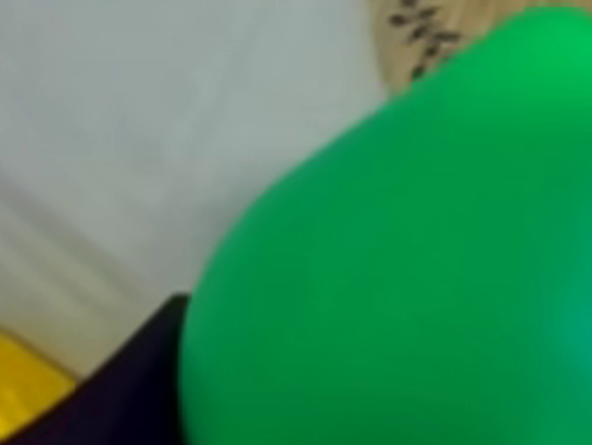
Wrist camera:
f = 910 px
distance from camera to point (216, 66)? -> Approximately 0.432 m.
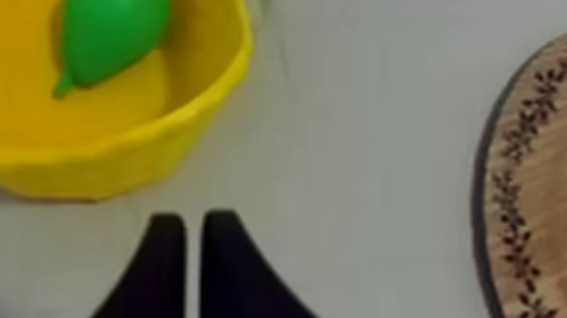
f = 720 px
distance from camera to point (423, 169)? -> Approximately 0.473 m.
